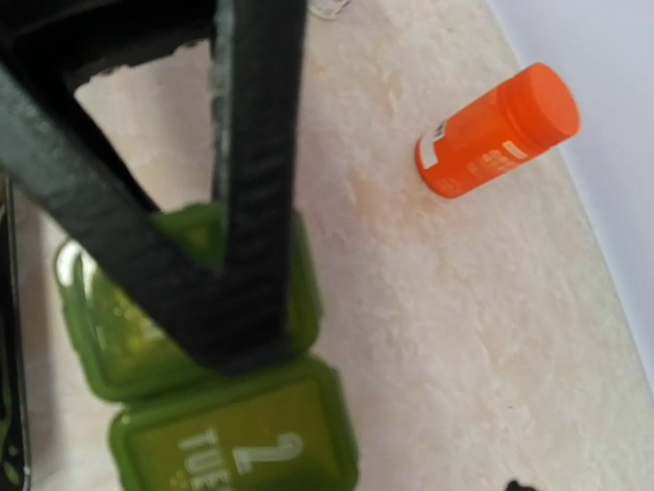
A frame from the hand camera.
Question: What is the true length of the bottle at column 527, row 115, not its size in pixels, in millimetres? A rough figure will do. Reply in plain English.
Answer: Around 116 mm, longest side.

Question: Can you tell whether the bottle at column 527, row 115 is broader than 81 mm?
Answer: nope

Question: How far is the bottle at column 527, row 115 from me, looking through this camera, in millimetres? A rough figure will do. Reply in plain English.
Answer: Maybe 288 mm.

